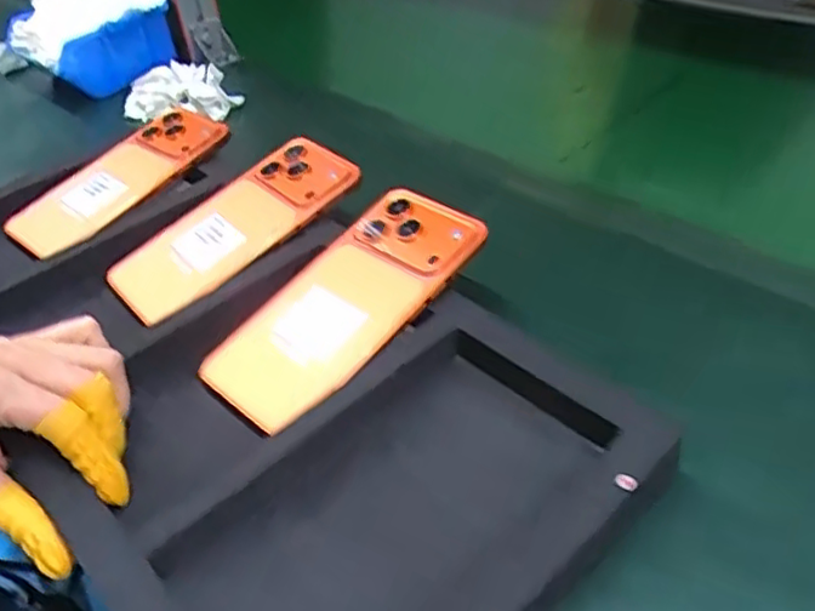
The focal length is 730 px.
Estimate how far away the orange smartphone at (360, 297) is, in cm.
39.6
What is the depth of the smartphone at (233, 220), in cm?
47.1
